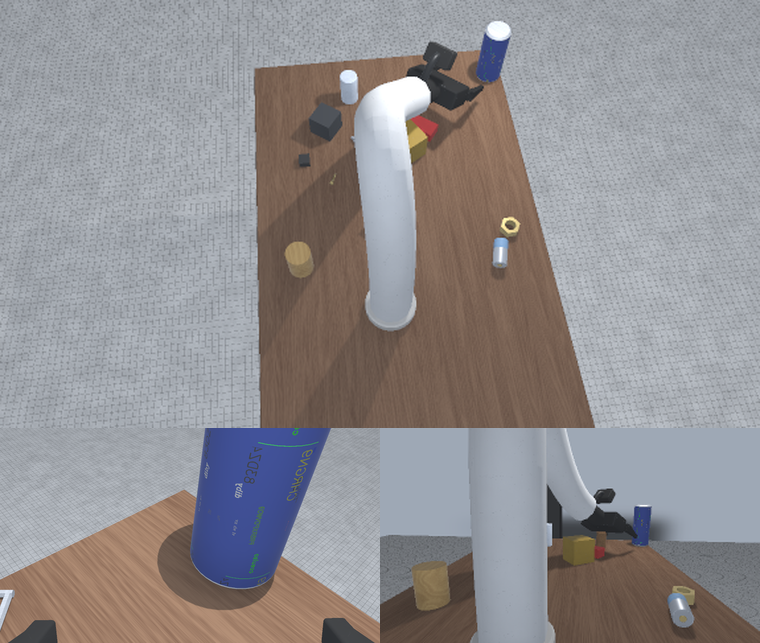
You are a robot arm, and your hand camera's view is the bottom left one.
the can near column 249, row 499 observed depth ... 5.8 in
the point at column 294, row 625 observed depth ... 7.0 in
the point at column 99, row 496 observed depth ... 68.8 in
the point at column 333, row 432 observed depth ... 100.8 in
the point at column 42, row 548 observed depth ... 57.3 in
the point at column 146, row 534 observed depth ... 8.7 in
